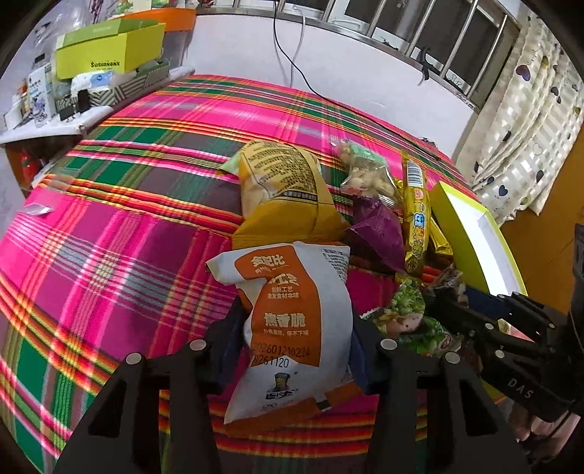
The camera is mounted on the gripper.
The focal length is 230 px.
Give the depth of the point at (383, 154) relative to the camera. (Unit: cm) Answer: Approximately 33.0 centimeters.
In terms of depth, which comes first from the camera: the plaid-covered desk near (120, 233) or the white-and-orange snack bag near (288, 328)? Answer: The white-and-orange snack bag.
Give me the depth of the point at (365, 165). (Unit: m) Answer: 0.200 meters or so.
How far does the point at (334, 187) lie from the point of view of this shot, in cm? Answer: Its depth is about 22.7 centimeters.
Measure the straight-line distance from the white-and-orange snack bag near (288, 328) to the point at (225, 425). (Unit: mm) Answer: Looks like 64 millimeters.
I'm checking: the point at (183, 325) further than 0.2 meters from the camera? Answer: No.
